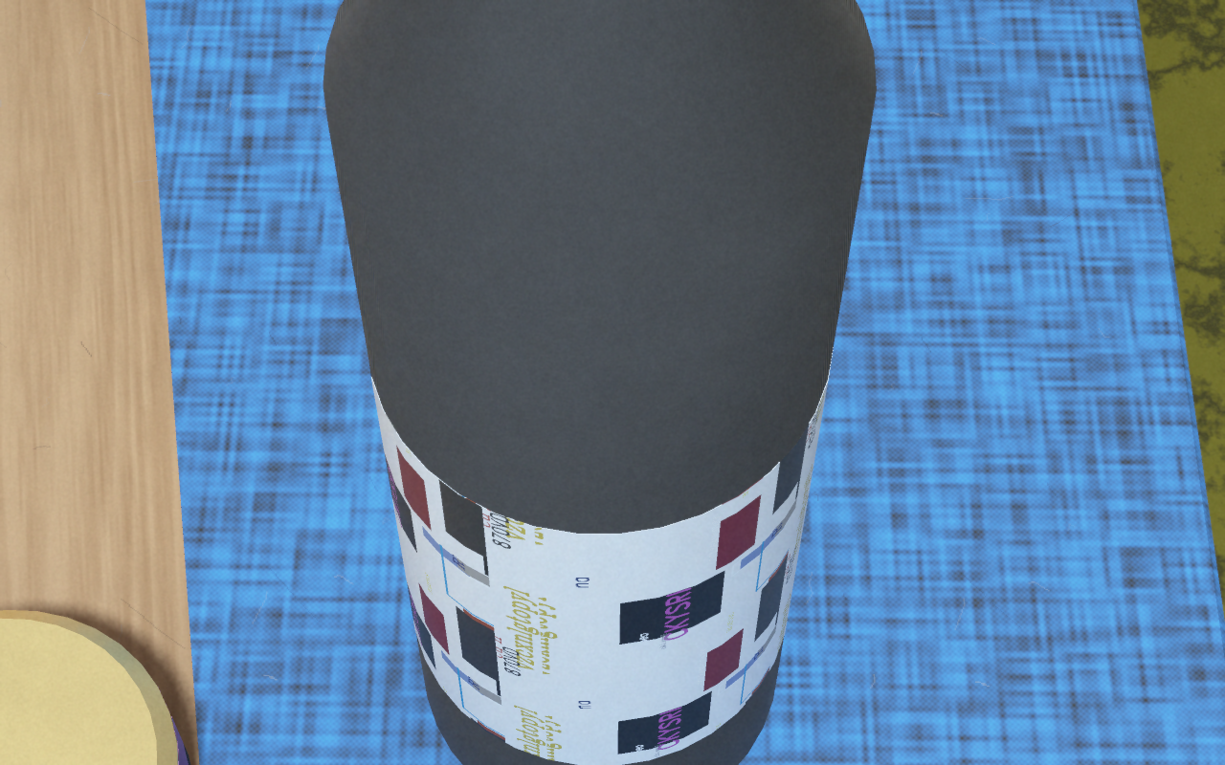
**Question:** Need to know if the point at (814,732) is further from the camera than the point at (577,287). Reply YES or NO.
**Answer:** YES

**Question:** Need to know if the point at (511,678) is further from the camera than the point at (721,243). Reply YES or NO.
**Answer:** YES

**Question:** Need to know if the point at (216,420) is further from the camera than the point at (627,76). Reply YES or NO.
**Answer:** YES

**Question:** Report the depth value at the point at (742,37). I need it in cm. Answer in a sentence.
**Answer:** In this image, the depth of the point at (742,37) is roughly 32.2 cm.

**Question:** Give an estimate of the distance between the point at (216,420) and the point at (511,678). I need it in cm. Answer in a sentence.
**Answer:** A string stretched from the point at (216,420) to the point at (511,678) would measure 15.7 cm.

